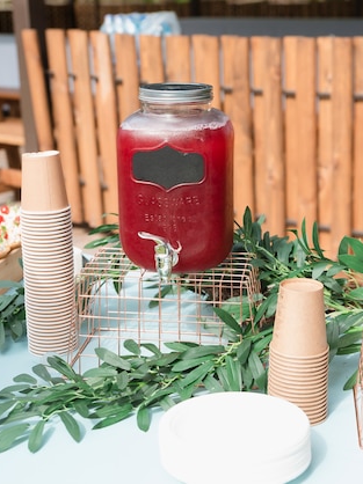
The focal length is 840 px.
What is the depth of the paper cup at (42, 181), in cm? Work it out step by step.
Endpoints: (45, 150), (45, 212)
True size ~ 9.9 cm
Size in the image = 212 - 150 = 62 px
Distance = focal length * true size / size in the image = 840 * 9.9 / 62 = 134.1 cm
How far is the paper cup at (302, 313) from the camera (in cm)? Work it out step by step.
Endpoints: (297, 278), (298, 358)
True size ~ 11.1 cm
Size in the image = sqrt((298 - 297)**2 + (358 - 278)**2) = 80 px
Distance = focal length * true size / size in the image = 840 * 11.1 / 80 = 116.5 cm
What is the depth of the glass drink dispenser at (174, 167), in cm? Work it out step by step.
Endpoints: (176, 83), (174, 273)
True size ~ 28.8 cm
Size in the image = sqrt((176 - 174)**2 + (273 - 83)**2) = 190 px
Distance = focal length * true size / size in the image = 840 * 28.8 / 190 = 127.3 cm
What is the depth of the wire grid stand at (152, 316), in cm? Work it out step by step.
Endpoints: (76, 284), (259, 291)
True size ~ 32.4 cm
Size in the image = sqrt((259 - 76)**2 + (291 - 284)**2) = 183 px
Distance = focal length * true size / size in the image = 840 * 32.4 / 183 = 148.7 cm
